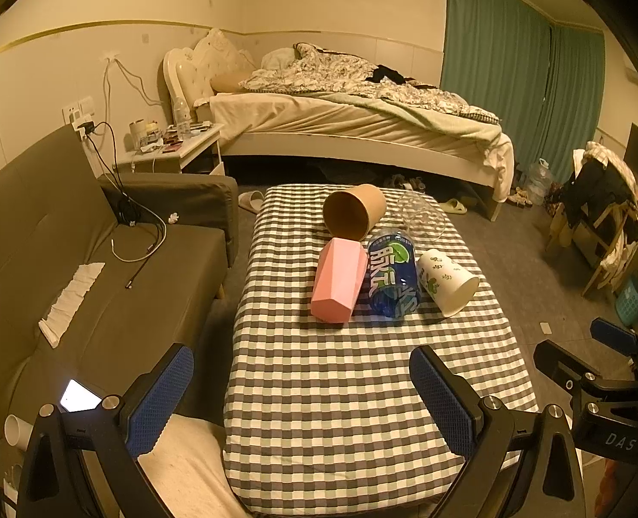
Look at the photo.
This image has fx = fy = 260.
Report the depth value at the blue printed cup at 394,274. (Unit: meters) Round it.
0.30 meters
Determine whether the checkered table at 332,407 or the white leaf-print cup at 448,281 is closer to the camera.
the checkered table
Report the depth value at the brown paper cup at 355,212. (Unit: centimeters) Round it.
45 centimeters
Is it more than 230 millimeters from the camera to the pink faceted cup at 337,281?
yes
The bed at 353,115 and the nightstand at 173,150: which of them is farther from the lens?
the bed
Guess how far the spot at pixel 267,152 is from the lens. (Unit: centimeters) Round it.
139 centimeters
